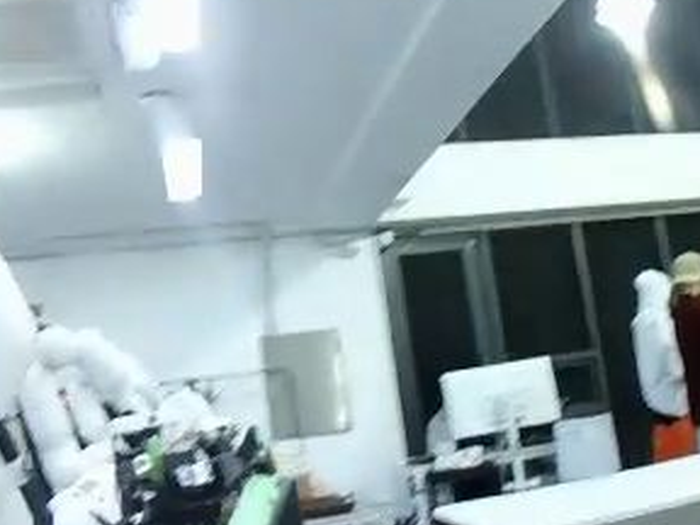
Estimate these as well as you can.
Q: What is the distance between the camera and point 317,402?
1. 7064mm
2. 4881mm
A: 2.
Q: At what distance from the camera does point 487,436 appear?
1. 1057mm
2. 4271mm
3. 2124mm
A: 2.
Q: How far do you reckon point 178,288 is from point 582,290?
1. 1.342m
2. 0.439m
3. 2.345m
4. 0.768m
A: 3.
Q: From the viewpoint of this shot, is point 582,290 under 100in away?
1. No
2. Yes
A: 1.
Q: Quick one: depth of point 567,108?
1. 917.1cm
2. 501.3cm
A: 2.
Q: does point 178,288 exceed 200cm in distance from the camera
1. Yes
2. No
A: 1.
